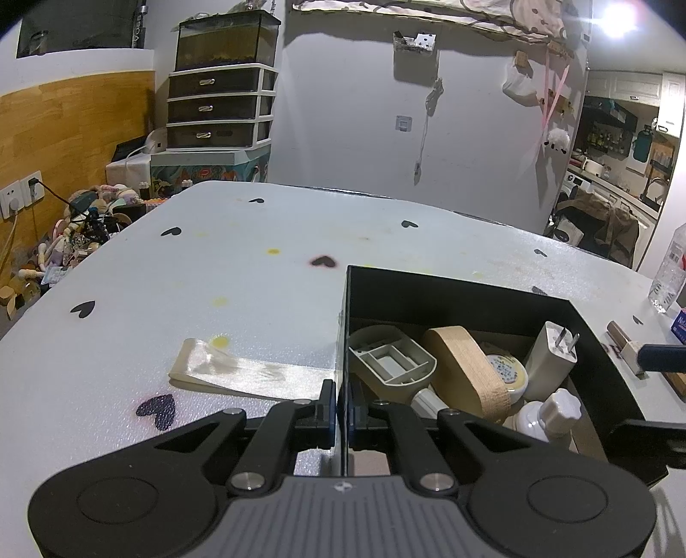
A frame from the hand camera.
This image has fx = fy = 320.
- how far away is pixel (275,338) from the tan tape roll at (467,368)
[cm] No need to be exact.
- Approximately 14 centimetres.
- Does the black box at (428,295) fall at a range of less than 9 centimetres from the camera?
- No.
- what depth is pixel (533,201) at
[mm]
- Approximately 1004 millimetres.
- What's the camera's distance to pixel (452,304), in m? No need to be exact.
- Approximately 0.23 metres.
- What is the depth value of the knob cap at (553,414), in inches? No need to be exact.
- Approximately 7 inches.
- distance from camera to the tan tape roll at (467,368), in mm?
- Approximately 186 millimetres.
